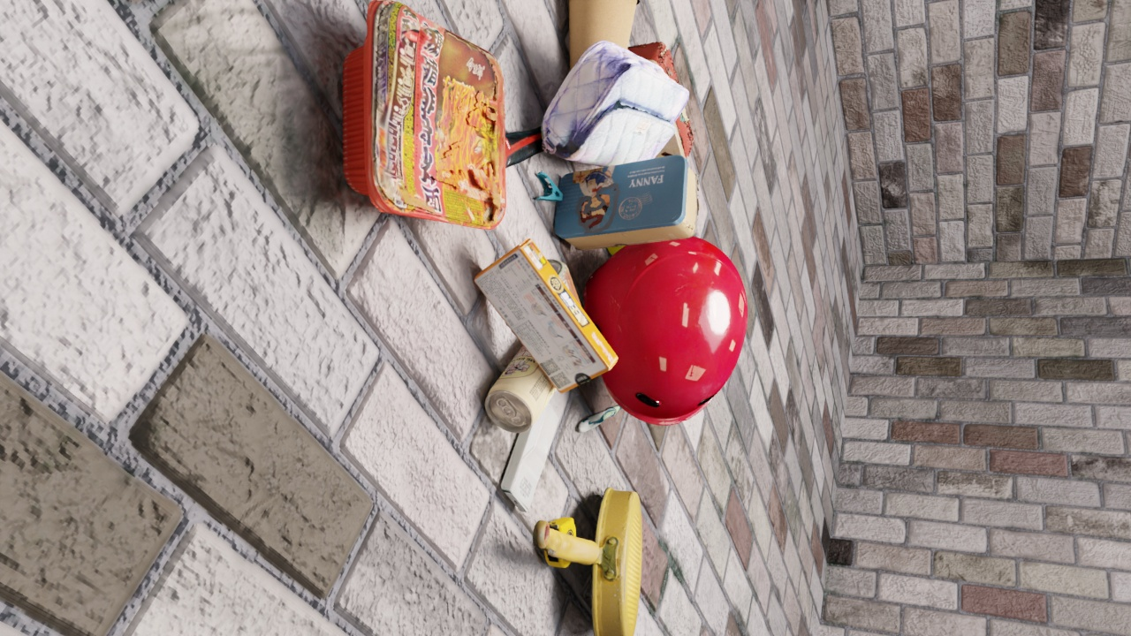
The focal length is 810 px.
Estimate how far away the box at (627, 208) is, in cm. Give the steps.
Edges: (538, 197), (695, 175)
Real span parallel to the image plane ≈ 18.7 cm
Span in pixels = sqrt((695 - 538)^2 + (197 - 175)^2) = 159 px
Distance from the camera = focal length * real span / span in pixels = 810 * 18.7 / 159 = 95.3 cm
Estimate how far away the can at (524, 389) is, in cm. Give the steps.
Edges: (540, 367), (496, 426)
Real span parallel to the image plane ≈ 7.9 cm
Span in pixels = sqrt((540 - 496)^2 + (426 - 367)^2) = 74 px
Distance from the camera = focal length * real span / span in pixels = 810 * 7.9 / 74 = 86.5 cm
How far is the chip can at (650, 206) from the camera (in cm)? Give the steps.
Edges: (610, 206), (698, 206)
Real span parallel to the image plane ≈ 12.6 cm
Span in pixels = 698 - 610 = 88 px
Distance from the camera = focal length * real span / span in pixels = 810 * 12.6 / 88 = 116.0 cm
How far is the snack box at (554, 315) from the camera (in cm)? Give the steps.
Edges: (501, 256), (594, 379)
Real span parallel to the image plane ≈ 15.5 cm
Span in pixels = sqrt((594 - 501)^2 + (379 - 256)^2) = 154 px
Distance from the camera = focal length * real span / span in pixels = 810 * 15.5 / 154 = 81.5 cm
